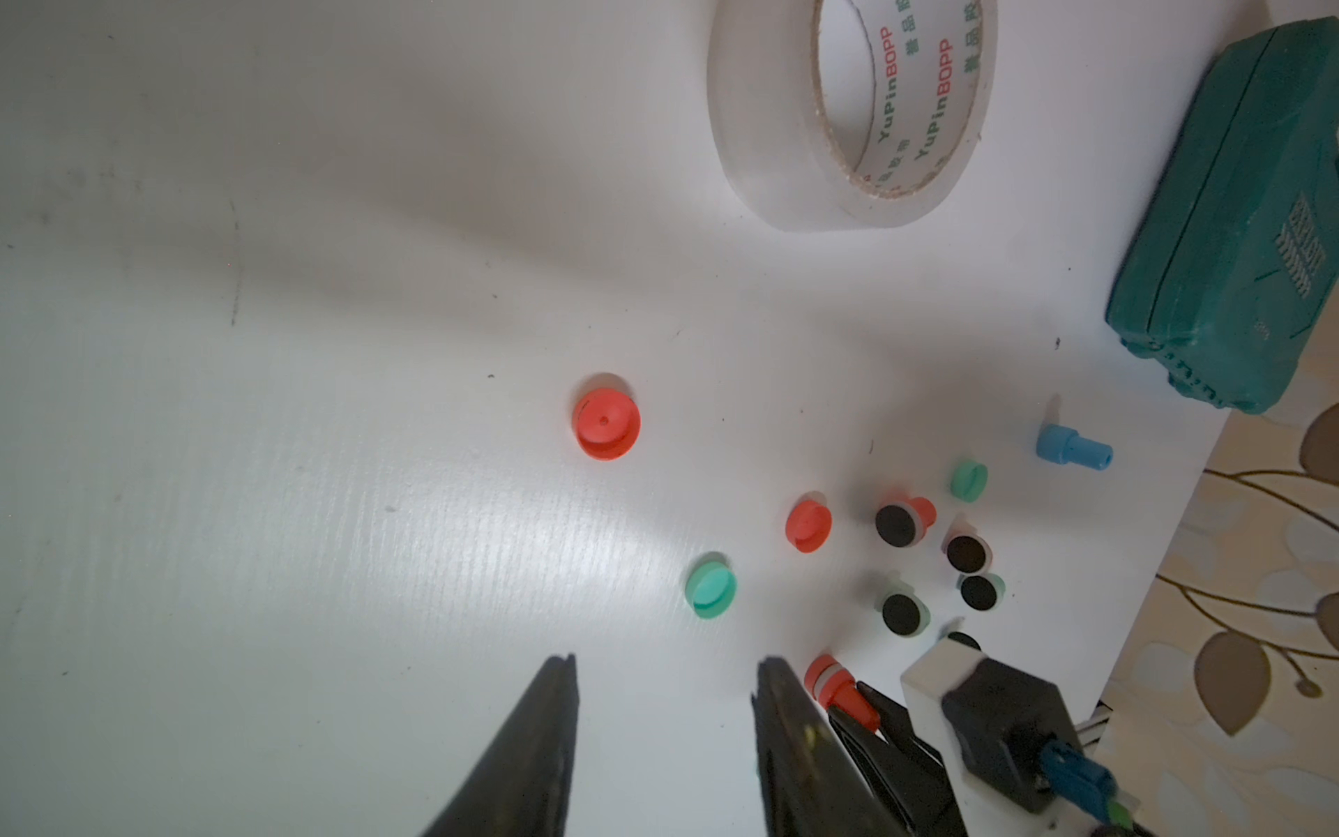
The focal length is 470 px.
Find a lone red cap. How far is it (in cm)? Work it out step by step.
Location: (608, 425)
Edge pixels: (596, 388), (617, 457)
Size in pixels = sqrt((617 - 596)^2 + (457 - 388)^2) = 72 px
True size: about 2.8 cm
Depth = focal length * true size / size in pixels = 470 * 2.8 / 72 = 18.3 cm
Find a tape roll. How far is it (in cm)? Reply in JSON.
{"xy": [846, 109], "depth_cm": 20.1}
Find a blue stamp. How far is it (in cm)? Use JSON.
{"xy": [1071, 444], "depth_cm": 33.4}
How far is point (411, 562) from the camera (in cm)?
16.8
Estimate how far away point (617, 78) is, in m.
0.158
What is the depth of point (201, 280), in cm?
12.5
